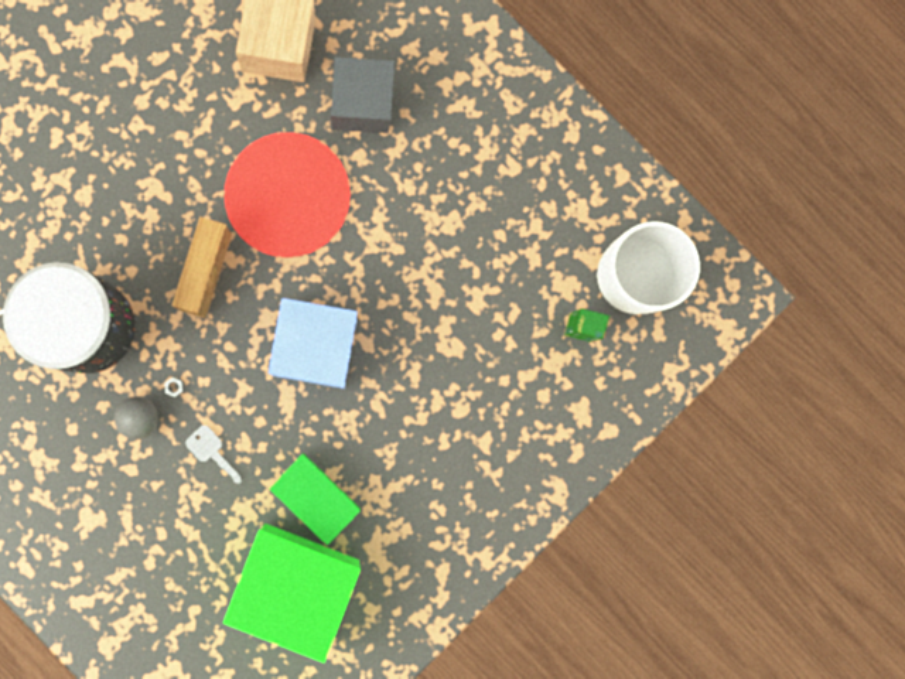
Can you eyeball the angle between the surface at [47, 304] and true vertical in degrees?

90 deg

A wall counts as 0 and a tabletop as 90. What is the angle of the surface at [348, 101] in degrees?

90 deg

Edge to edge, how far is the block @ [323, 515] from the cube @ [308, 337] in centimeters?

5 cm

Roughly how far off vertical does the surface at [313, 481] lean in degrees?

90 deg

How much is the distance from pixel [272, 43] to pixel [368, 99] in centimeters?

8 cm

